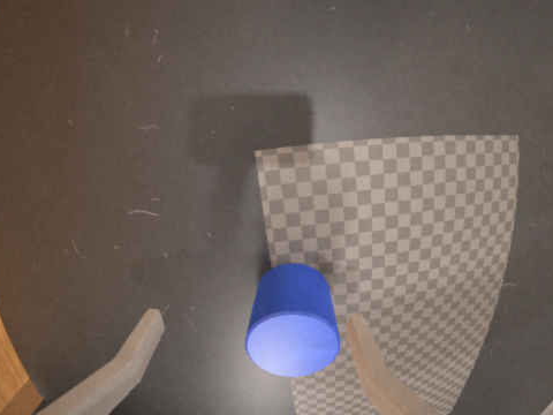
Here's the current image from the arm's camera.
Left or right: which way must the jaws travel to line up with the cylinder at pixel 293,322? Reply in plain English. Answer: To center on the cylinder at pixel 293,322, the arm must translate right.
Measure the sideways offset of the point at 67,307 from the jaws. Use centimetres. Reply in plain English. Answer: Compared with the fingertips, the point at 67,307 sits off to the side by 21.8 centimetres left.
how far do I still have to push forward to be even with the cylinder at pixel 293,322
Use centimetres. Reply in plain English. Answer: The gripper's remaining advance to be level with the cylinder at pixel 293,322 is 2.1 centimetres.
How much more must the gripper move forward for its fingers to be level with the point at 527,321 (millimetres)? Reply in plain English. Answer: Along the tool axis, the point at 527,321 sits beyond the tool tip by 58 millimetres.
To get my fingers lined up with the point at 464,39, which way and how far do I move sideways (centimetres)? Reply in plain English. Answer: The TCP must translate sideways to align with the point at 464,39, by 14.3 centimetres right.
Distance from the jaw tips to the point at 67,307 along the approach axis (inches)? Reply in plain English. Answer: Moving straight along its axis, the tool tip reaches the level of the point at 67,307 after 3.4 inches.
